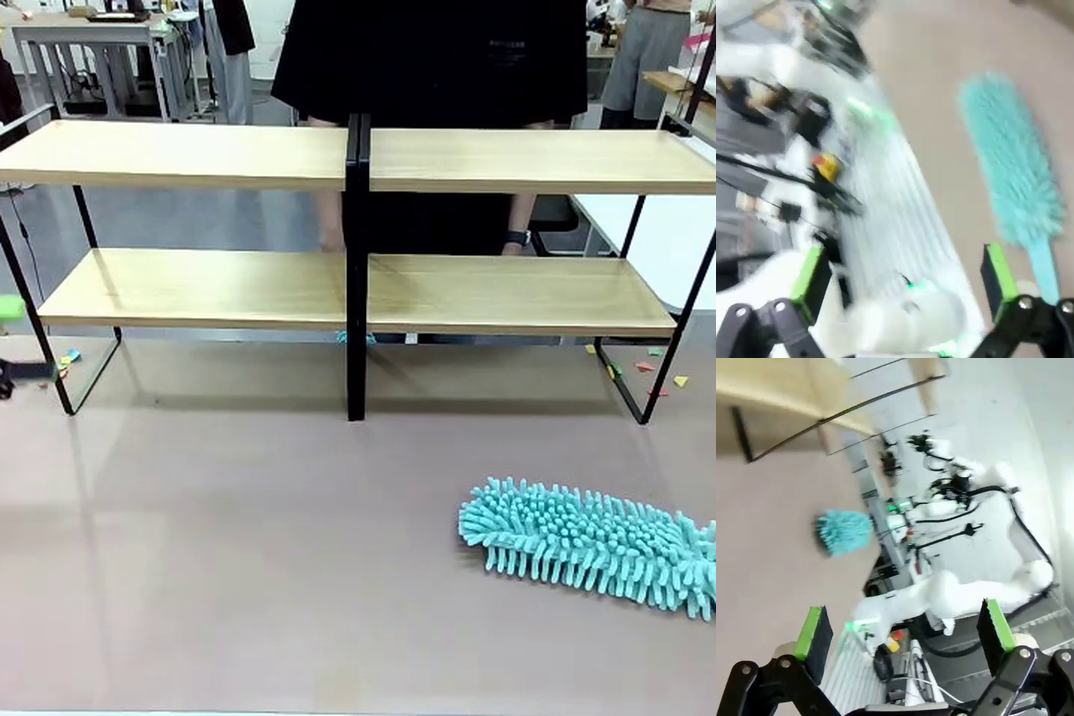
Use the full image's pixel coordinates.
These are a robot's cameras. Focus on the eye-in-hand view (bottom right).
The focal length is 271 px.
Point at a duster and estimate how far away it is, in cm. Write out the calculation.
Pixel: (844, 532)
Edge pixels: (837, 509), (850, 552)
Span in pixels = sqrt((850 - 837)^2 + (552 - 509)^2) = 45 px
True span ≈ 11.7 cm
Depth = focal length * true span / span in pixels = 271 * 11.7 / 45 = 70.5 cm
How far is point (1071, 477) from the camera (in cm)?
263.9
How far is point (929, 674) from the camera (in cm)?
120.8
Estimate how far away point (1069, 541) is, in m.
3.167
